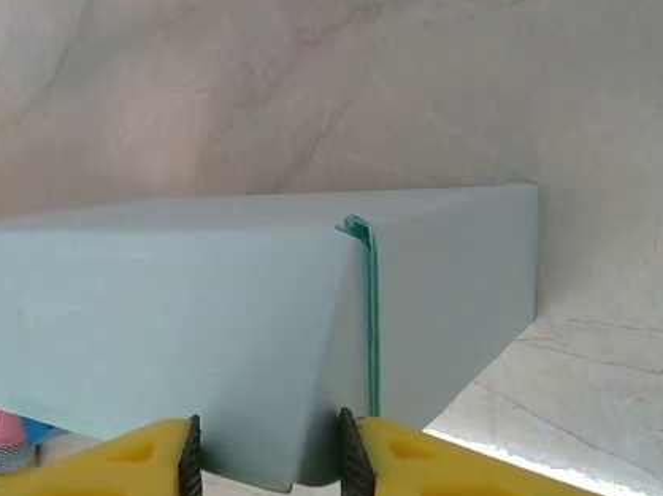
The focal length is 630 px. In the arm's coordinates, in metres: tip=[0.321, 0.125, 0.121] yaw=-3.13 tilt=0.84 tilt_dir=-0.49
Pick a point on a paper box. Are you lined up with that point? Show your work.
Paper box: pixel (129, 309)
Spot straight below the gripper: (273, 450)
Offset right in the picture ≈ -0.038 m
Offset up in the picture ≈ 0.015 m
Picture right, in the arm's axes = (cos(yaw), sin(yaw)) = (cos(-3.13), sin(-3.13)) = (-1.000, -0.012)
Picture up, in the arm's axes = (-sin(yaw), cos(yaw)) = (0.012, -1.000)
Move = offset right × picture right + offset up × picture up = -0.038 × (-1.000, -0.012) + 0.015 × (0.012, -1.000) = (0.038, -0.015) m
Goal = tip + move = (0.321, 0.125) + (0.038, -0.015) = (0.359, 0.110) m
Distance to move = √(0.038² + (-0.015)²) = 0.041 m
Lined up (within 0.02 m)? 0.041 ≥ 0.02, so no
